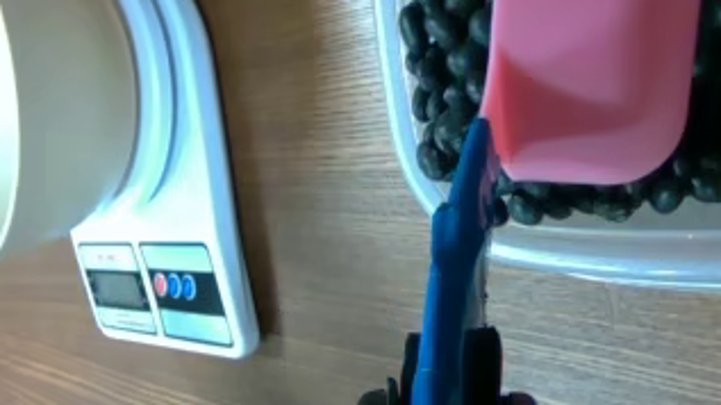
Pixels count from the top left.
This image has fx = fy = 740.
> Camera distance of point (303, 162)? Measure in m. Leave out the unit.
0.35
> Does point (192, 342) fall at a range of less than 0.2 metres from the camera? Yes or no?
no
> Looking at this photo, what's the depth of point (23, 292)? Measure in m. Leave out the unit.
0.60
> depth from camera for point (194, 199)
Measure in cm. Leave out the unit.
37
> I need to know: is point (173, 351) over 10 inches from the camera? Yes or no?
yes
